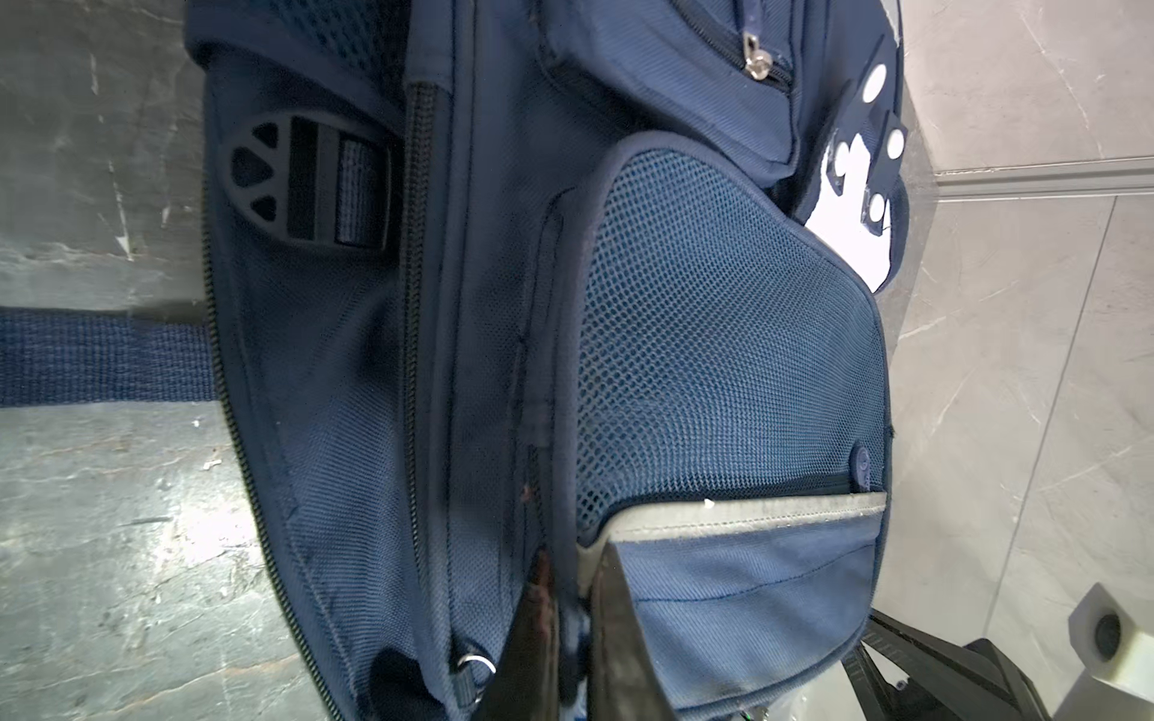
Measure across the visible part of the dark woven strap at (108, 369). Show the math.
Physical span ~ 2.5 cm
Edge pixels: (108, 310), (108, 401)
Apparent span = 401 - 310 = 91 px
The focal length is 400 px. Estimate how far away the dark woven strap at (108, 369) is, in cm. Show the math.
Distance from the camera = focal length * physical span / apparent span = 400 * 2.5 / 91 = 11.0 cm
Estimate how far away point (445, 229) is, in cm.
8.9
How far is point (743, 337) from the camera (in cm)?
12.2
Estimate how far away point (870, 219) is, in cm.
22.2
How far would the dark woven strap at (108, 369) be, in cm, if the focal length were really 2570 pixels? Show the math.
Distance from the camera = focal length * physical span / apparent span = 2570 * 2.5 / 91 = 70.6 cm
